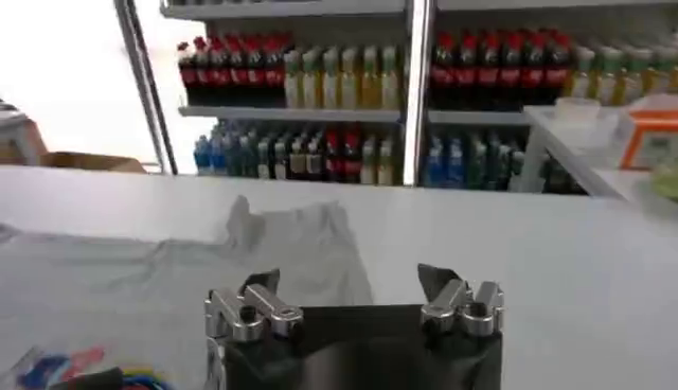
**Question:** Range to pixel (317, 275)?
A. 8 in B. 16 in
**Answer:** B

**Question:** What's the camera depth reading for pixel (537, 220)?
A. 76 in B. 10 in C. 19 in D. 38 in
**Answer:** C

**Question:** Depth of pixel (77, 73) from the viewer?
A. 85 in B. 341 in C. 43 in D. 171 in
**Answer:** A

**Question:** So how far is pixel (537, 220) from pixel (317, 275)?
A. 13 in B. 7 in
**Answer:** A

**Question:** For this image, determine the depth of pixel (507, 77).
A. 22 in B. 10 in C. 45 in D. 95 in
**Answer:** C

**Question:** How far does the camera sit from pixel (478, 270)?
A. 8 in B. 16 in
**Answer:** B

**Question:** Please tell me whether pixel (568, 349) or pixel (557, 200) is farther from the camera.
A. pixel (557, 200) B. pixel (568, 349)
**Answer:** A

